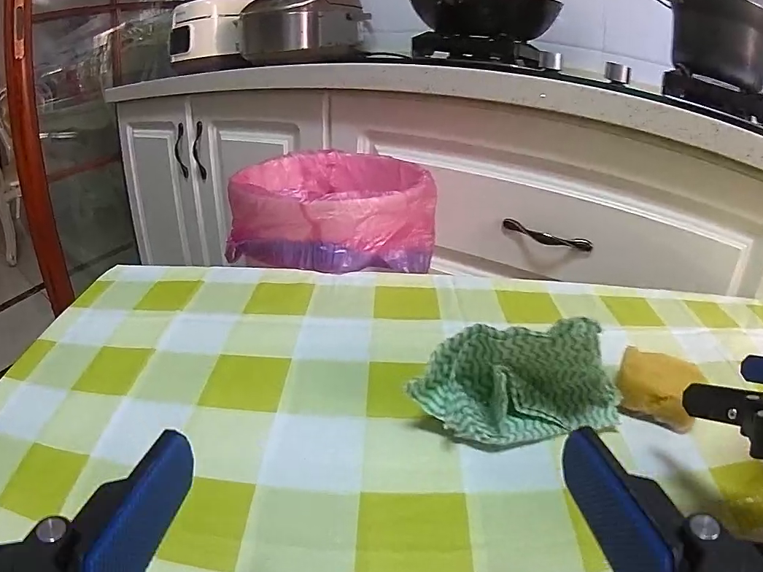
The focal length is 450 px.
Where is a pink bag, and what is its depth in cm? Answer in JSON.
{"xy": [332, 214], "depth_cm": 42.1}
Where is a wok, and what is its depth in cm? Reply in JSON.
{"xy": [482, 2], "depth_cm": 61.8}
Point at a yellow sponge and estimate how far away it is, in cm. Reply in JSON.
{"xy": [658, 386], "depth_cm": 25.2}
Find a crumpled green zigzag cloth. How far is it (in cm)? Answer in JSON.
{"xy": [516, 386], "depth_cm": 25.5}
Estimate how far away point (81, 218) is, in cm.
117.6
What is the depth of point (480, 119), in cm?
54.9
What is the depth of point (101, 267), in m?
1.30
